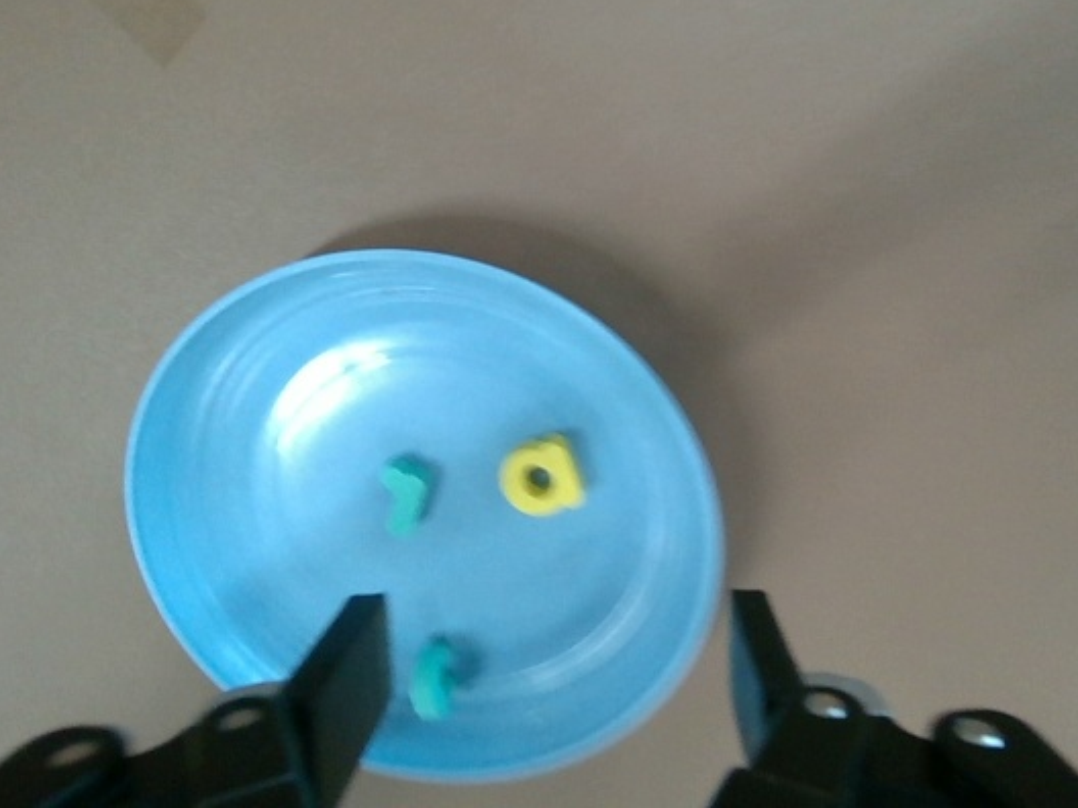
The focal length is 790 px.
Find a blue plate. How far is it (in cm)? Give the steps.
Position in the image: (219, 525)
Opposite edges: (158, 366), (695, 657)
Span in the image = sqrt((695 - 158)^2 + (657 - 366)^2) = 611 px
Physical span ≈ 19.3 cm
Depth = focal length * physical span / span in the image = 790 * 19.3 / 611 = 25.0 cm
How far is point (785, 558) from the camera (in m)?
0.275
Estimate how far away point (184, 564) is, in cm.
26.8
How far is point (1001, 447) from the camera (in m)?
0.257
